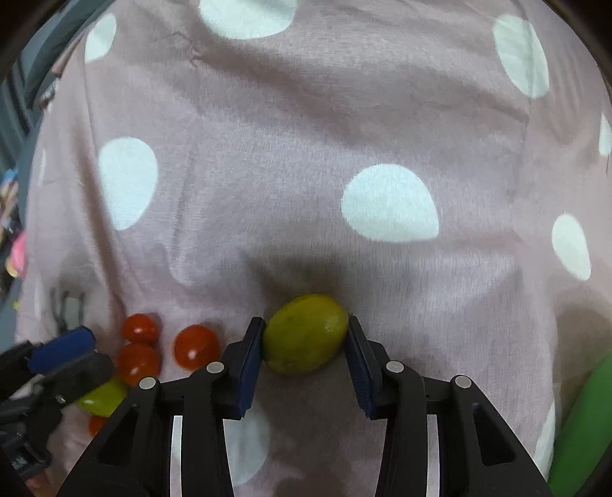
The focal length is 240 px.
Operator: Can you tell if the spot at pixel (252, 121) is closer to the camera than the yellow-green fruit at (306, 333)? Write 1 for yes and 0 for no.
Robot: 0
Operator: What is the Euclidean distance between the spot at pixel (223, 361) and the spot at pixel (252, 121) (mm)? Digits only.
Robot: 151
Operator: In this picture, how far from the camera is the spot at pixel (134, 301) (mm)? Digits only.
Robot: 150
Operator: Report the point-to-point distance between the yellow-green fruit at (306, 333) and the spot at pixel (146, 175). (in mm) Digits only.
Robot: 153
Operator: Between the spot at pixel (388, 320) and the spot at pixel (223, 361), what's closest to the camera?
Robot: spot at pixel (223, 361)
